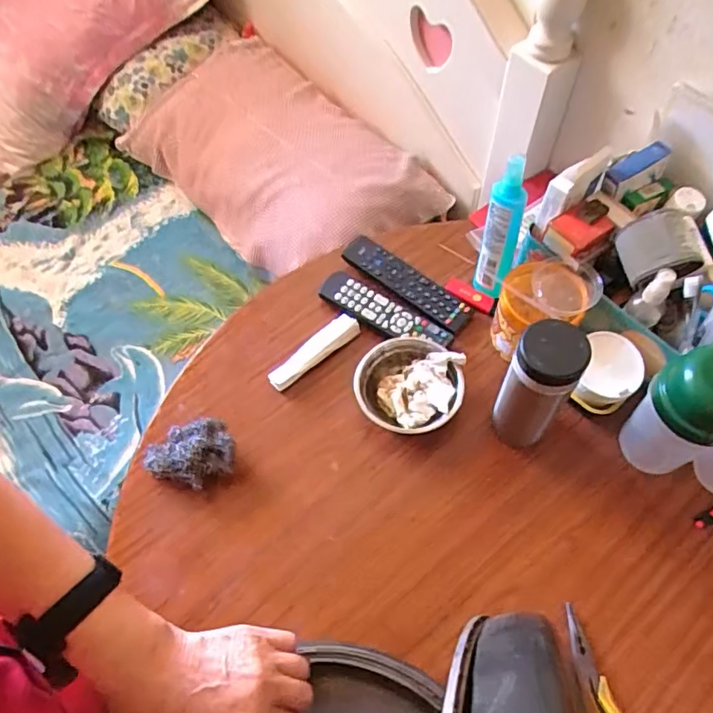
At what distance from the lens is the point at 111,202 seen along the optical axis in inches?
45.30

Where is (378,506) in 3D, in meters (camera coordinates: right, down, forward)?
(0.025, 0.164, 0.595)

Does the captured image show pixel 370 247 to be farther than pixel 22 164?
No

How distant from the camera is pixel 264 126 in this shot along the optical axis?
97.1cm

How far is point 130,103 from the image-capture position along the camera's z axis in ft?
3.677

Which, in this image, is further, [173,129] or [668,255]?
[173,129]

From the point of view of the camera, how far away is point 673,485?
59.3 centimetres

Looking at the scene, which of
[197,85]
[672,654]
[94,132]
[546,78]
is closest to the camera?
[672,654]

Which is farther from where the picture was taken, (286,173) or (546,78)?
(286,173)

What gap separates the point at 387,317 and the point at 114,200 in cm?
75.1

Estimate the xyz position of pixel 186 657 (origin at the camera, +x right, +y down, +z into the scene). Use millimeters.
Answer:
(-124, 221, 401)

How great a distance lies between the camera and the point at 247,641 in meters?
0.428

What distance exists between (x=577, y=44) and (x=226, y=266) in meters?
0.678

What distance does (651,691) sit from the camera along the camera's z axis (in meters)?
0.500

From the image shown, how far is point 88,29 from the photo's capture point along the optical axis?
109.3 cm

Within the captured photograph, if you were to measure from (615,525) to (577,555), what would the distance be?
5.5cm

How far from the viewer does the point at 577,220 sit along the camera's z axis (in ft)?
2.067

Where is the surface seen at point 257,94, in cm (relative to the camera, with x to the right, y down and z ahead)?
(-16.8, -44.6, 95.9)

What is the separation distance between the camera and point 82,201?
116.1 centimetres

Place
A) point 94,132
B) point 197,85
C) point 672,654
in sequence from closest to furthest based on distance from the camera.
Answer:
1. point 672,654
2. point 197,85
3. point 94,132

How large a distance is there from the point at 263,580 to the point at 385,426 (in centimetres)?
21.0

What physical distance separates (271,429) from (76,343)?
0.586 meters

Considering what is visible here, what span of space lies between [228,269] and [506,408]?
650mm
